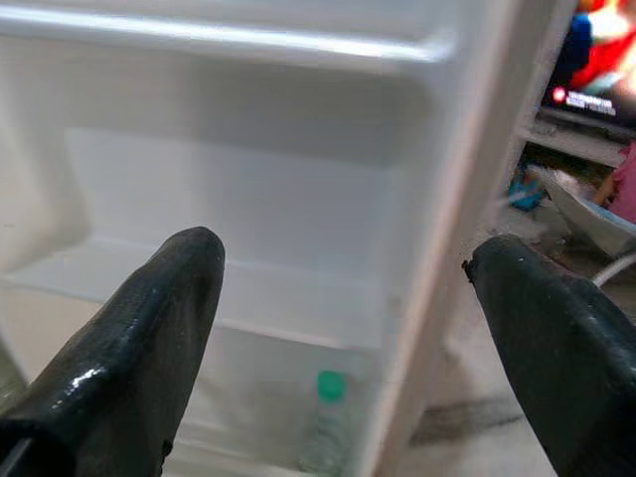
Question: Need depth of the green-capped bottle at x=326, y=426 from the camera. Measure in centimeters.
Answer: About 44.4 centimeters.

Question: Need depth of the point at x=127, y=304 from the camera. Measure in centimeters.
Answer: About 6.5 centimeters.

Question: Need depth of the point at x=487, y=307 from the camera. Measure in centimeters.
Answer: About 9.8 centimeters.

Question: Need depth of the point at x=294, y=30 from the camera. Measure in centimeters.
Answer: About 18.9 centimeters.

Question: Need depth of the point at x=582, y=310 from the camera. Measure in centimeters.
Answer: About 6.7 centimeters.

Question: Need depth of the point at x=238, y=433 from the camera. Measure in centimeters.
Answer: About 50.1 centimeters.

